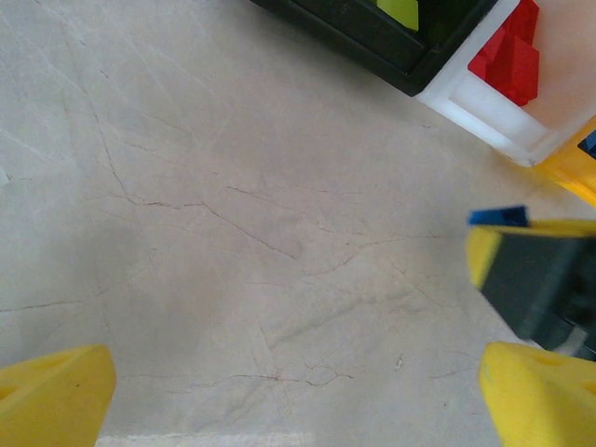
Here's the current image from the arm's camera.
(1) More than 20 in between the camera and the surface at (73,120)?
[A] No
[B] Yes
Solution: A
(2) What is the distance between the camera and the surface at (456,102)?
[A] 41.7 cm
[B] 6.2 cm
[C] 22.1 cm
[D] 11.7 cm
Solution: C
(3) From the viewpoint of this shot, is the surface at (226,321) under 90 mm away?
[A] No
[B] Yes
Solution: A
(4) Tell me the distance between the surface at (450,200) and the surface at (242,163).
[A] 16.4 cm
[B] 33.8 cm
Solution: A
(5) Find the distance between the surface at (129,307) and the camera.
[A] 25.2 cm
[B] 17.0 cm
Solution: B
